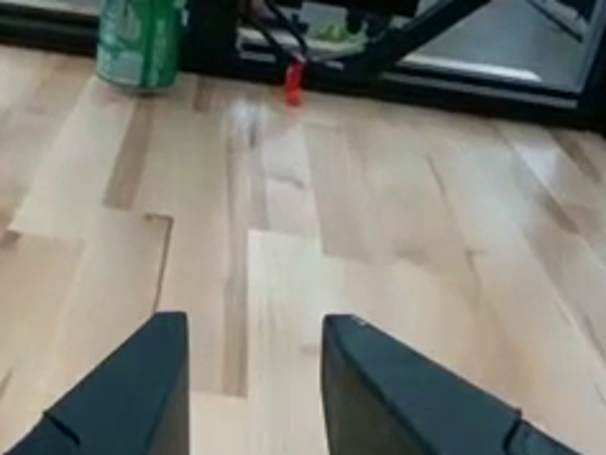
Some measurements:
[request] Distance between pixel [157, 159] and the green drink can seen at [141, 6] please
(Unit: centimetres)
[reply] About 14.0 centimetres.
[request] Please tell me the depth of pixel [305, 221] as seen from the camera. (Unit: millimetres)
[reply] Depth: 510 millimetres.
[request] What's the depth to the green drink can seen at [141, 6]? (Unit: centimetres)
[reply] Approximately 61.4 centimetres.
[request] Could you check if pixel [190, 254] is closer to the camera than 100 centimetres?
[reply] Yes
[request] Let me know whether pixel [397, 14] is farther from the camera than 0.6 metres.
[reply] Yes
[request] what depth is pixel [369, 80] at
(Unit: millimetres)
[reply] Close to 748 millimetres.
